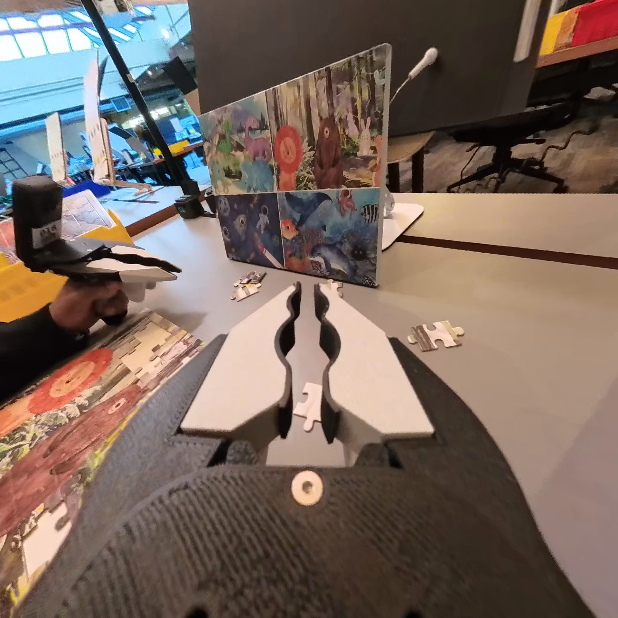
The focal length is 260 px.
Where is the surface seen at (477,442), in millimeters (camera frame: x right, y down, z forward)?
(40, 32, 61)

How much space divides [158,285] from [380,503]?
0.53 meters

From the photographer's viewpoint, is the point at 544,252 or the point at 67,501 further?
the point at 544,252

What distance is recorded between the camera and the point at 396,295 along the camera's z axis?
299mm

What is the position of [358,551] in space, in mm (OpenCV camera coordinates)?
(8, 40, 42)

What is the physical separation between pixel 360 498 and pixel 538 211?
45.8cm

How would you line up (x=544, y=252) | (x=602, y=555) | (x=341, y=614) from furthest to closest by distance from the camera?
(x=544, y=252) → (x=602, y=555) → (x=341, y=614)

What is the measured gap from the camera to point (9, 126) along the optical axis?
178.16 inches

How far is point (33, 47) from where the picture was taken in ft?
13.89

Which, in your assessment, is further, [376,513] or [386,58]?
[386,58]

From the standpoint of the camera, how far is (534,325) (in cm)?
22.4

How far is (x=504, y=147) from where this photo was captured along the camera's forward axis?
64.66 inches

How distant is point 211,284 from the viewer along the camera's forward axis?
1.427 feet

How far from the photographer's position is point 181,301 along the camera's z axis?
41.5cm

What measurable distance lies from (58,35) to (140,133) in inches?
91.90

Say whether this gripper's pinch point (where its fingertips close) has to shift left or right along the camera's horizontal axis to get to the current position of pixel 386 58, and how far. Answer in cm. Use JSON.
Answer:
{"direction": "right", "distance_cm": 6.6}

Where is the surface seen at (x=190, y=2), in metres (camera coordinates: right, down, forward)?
(-0.178, -0.461, 0.390)

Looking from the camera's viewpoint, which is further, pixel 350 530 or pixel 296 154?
pixel 296 154

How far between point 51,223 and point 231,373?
40.8 centimetres

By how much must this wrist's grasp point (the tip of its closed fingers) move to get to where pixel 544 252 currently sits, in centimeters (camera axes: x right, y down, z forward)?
(26.3, -4.9, 13.6)

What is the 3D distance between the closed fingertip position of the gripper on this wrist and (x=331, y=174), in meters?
0.20

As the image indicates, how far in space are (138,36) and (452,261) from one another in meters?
7.70

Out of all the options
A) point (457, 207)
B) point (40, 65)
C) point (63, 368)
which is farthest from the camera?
point (40, 65)

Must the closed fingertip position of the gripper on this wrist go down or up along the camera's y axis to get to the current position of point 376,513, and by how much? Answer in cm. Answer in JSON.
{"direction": "down", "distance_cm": 5.1}

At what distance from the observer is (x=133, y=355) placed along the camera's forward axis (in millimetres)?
339

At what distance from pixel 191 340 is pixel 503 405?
32.5cm

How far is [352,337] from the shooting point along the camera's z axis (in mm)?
94
